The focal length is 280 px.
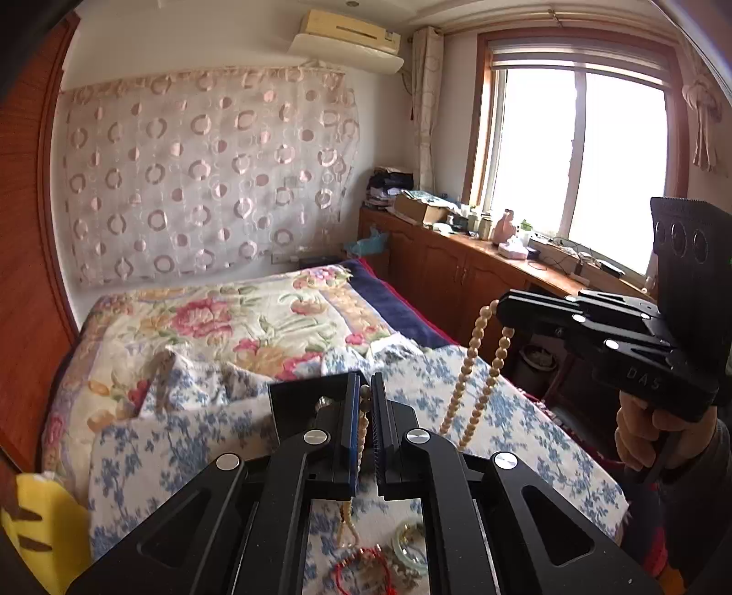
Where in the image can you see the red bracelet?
[362, 567]

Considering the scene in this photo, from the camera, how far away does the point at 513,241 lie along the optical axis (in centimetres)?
134.7

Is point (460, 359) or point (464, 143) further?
point (464, 143)

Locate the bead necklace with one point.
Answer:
[489,387]

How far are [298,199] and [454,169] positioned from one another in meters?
1.19

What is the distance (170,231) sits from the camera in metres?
1.52

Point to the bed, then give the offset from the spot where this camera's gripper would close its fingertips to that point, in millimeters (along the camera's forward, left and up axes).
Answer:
[191,411], offset (192, 244, -106)

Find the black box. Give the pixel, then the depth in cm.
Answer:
(302, 403), 34.8 cm

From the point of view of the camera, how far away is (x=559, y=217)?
54.02 inches

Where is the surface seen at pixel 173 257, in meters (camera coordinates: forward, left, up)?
(1.616, 1.345, 0.376)

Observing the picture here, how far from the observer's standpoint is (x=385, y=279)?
207.7cm

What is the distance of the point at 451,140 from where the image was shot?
1779 mm

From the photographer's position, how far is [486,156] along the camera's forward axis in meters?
1.68

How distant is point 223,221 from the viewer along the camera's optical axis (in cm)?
171.4

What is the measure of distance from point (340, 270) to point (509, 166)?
4.561 ft

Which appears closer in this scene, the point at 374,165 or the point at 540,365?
the point at 540,365

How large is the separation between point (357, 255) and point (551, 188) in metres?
1.39

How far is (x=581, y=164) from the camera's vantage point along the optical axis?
3.615ft

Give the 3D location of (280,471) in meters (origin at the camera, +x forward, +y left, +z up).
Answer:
(0.062, 0.022, -0.042)

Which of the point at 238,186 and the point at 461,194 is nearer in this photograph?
the point at 238,186

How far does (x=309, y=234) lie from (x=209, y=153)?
1.00m
